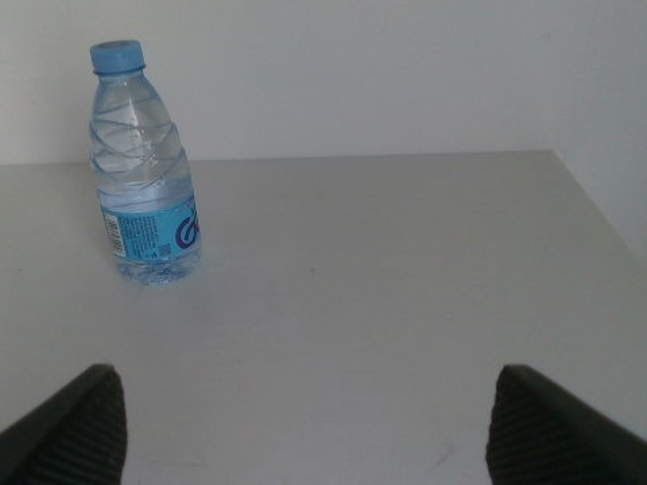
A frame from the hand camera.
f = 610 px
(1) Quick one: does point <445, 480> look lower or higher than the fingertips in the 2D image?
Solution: lower
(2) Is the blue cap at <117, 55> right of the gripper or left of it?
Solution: left
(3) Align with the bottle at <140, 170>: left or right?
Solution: left
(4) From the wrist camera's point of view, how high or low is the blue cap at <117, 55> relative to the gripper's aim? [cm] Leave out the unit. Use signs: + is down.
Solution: -5.2
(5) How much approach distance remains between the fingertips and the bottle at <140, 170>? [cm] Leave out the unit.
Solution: 27.6
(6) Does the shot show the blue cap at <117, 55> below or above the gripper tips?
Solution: above
